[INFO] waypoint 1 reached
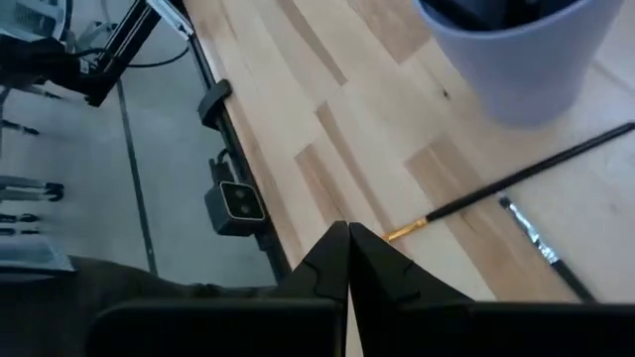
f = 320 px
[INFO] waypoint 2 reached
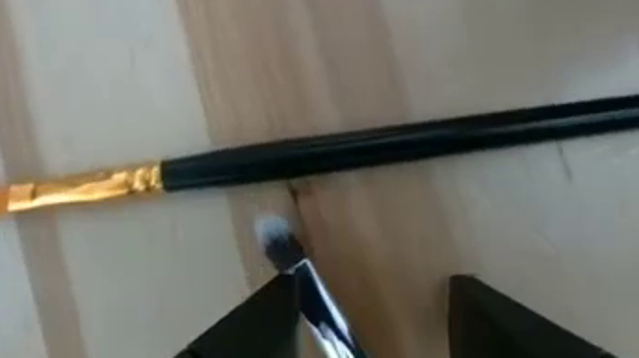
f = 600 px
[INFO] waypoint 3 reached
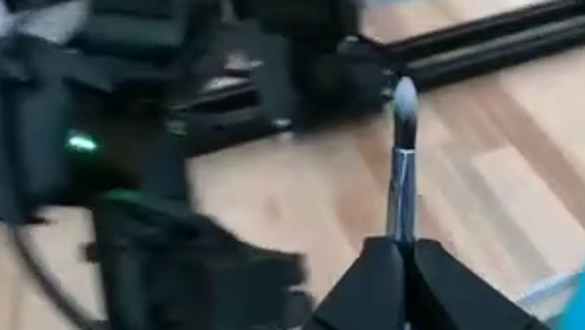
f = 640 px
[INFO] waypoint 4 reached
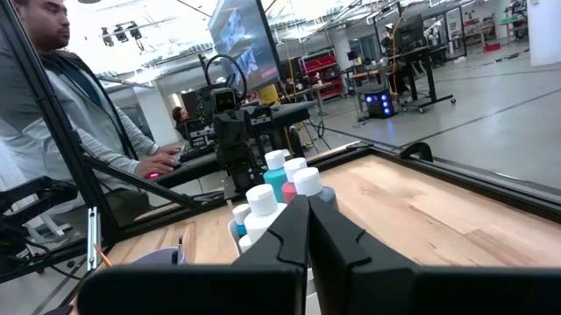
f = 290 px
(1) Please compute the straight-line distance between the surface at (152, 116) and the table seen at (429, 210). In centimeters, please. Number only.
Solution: 519.5
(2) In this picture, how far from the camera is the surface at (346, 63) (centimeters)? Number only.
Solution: 516.6
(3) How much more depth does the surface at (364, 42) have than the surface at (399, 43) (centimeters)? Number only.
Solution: 76.9
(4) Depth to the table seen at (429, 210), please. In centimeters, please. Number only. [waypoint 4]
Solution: 45.9
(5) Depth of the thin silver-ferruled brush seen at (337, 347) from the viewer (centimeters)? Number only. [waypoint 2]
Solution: 10.0
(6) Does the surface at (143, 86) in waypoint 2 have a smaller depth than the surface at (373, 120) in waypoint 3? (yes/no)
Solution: Yes.
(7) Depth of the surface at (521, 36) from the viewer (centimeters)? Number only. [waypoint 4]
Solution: 502.5
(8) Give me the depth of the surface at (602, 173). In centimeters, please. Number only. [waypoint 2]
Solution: 9.6
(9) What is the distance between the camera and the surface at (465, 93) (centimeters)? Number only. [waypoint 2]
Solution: 9.8
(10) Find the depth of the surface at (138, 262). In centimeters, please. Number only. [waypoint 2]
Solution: 10.6
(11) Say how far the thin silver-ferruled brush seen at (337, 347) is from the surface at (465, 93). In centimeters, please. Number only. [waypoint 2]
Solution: 4.7
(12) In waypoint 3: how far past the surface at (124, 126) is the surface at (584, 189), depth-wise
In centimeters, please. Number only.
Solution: 21.3
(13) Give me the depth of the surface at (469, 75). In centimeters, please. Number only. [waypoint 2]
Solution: 9.8
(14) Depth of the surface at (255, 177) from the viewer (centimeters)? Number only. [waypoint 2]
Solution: 10.1
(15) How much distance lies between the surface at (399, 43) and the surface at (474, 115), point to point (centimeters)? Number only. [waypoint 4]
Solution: 158.9
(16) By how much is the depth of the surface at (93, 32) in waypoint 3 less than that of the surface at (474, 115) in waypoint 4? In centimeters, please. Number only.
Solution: 322.7
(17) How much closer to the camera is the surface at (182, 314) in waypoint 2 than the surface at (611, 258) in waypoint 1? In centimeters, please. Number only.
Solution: 7.6
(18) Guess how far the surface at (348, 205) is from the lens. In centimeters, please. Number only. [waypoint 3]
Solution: 53.8
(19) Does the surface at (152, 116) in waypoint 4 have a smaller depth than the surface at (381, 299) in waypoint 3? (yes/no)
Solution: No.
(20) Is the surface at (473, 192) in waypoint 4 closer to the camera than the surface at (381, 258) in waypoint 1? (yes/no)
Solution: No.
